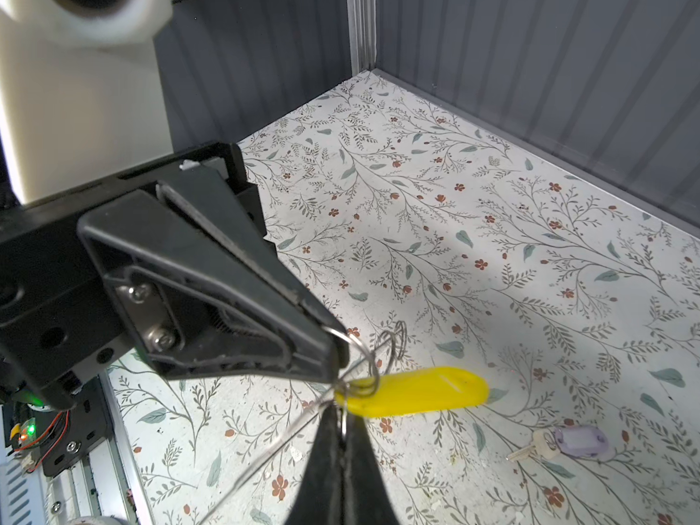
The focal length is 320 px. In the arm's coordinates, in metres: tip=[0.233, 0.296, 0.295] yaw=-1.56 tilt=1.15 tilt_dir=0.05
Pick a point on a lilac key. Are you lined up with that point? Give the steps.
Lilac key: pixel (581, 440)
Where the gripper would land, going straight down: (370, 495)
Offset right in the picture ≈ 0.211 m
Offset up in the picture ≈ 0.041 m
Picture right, in the arm's axes = (cos(yaw), sin(yaw)) = (cos(-1.56), sin(-1.56)) = (0.011, -1.000)
Picture up, in the arm's axes = (-sin(yaw), cos(yaw)) = (1.000, 0.011)
Move = offset right × picture right + offset up × picture up = 0.211 × (0.011, -1.000) + 0.041 × (1.000, 0.011) = (0.043, -0.211) m
Target = tip + move = (0.233, 0.296) + (0.043, -0.211) = (0.276, 0.085) m
Length of the move = √(0.043² + (-0.211)²) = 0.215 m
Lined up (within 0.02 m)? 0.215 ≥ 0.02, so no
